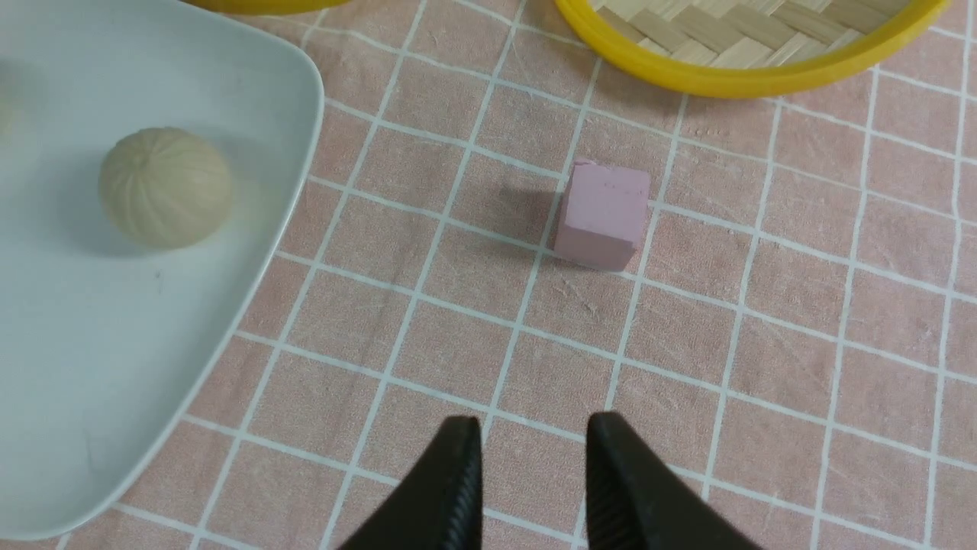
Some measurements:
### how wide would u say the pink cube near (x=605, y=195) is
Approx. 36 mm

